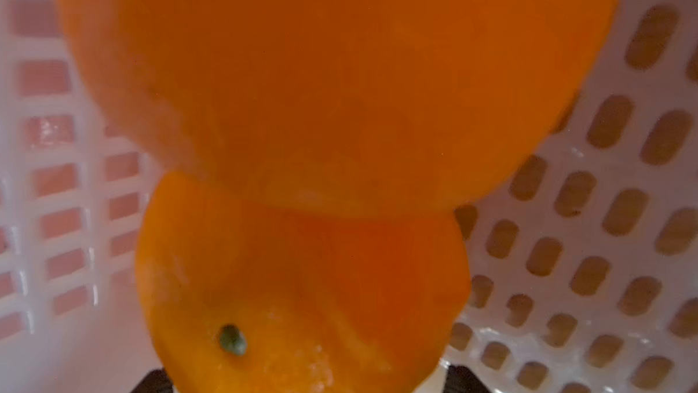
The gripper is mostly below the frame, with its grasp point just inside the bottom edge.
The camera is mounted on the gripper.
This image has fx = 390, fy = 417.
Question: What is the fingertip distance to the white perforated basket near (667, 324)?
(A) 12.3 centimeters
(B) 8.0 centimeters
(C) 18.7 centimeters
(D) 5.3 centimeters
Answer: B

